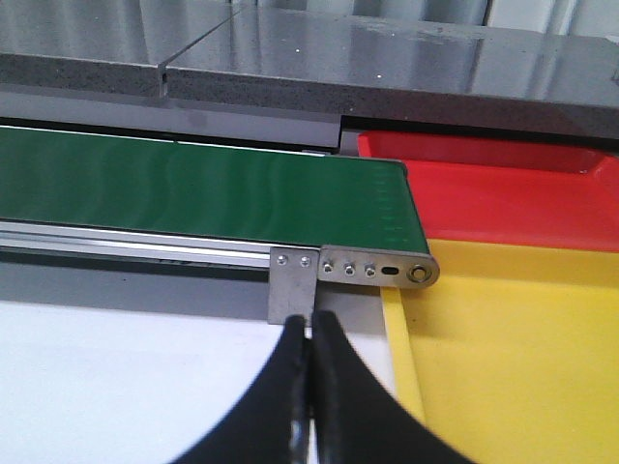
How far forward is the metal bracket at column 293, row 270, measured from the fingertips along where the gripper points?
The forward distance from the fingertips along the gripper's pointing direction to the metal bracket at column 293, row 270 is 19.5 cm.
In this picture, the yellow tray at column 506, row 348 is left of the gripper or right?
For alignment with the yellow tray, the direction of travel is right.
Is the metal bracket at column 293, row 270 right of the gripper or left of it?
Aligning the TCP with the metal bracket at column 293, row 270 requires a shift to the left.
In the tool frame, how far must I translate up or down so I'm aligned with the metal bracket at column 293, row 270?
The up/down move of the end effector in its own frame that lines it up with the metal bracket at column 293, row 270 is 7.5 cm down.
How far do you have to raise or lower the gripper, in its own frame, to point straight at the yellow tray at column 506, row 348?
In the gripper frame, the vertical correction needed to align with the yellow tray at column 506, row 348 is 13.5 cm down.
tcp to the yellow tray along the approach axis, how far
Along the gripper's pointing direction, the yellow tray lies ahead of the fingertips by 19.2 cm.
